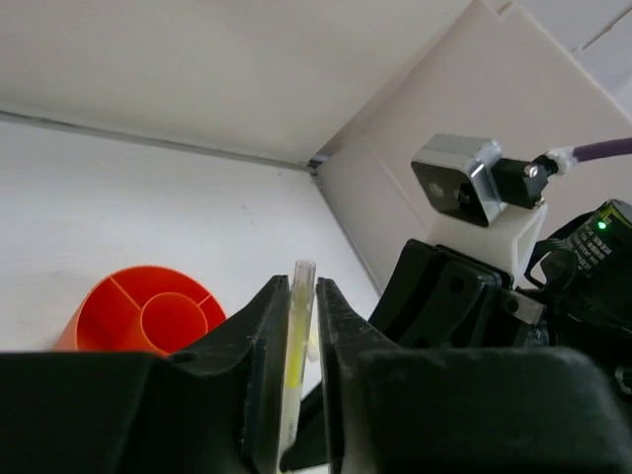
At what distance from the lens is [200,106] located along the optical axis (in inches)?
24.98

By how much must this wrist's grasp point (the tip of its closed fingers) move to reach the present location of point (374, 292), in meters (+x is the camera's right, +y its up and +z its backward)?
(0.126, -0.092, -0.684)

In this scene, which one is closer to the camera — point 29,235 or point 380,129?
point 29,235

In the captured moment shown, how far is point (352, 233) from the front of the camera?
962 mm

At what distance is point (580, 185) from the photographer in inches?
26.64

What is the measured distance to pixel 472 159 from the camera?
0.178 metres

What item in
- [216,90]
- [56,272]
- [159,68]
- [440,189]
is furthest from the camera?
[216,90]

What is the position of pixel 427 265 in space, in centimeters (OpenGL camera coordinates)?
(5.5, -1.1, -19.6)

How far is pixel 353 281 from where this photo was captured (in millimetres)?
798

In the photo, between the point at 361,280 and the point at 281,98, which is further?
the point at 361,280

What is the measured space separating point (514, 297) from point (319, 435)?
10.9 cm

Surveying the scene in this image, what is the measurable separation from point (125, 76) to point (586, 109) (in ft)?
2.398

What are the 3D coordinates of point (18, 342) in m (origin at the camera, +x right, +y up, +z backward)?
(-0.280, -0.093, -0.356)

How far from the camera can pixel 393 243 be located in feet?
2.946

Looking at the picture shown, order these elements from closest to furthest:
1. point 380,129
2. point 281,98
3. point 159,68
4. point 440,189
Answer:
point 440,189
point 159,68
point 281,98
point 380,129

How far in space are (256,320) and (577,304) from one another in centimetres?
19.0

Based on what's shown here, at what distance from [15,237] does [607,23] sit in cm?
150.9

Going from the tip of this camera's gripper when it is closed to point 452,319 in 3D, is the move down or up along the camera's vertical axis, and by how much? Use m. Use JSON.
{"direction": "down", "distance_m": 0.019}

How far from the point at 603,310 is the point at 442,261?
89 millimetres

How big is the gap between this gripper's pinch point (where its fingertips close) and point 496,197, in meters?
0.106

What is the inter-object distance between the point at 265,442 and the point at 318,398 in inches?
3.99

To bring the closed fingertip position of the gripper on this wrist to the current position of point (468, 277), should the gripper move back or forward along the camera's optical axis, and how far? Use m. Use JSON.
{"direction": "forward", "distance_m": 0.028}

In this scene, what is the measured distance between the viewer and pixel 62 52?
461mm

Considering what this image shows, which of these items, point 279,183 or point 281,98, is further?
point 279,183

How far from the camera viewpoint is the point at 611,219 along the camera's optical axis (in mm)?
198

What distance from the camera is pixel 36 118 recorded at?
0.505m

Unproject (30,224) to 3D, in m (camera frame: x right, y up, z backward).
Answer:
(-0.319, 0.020, -0.423)
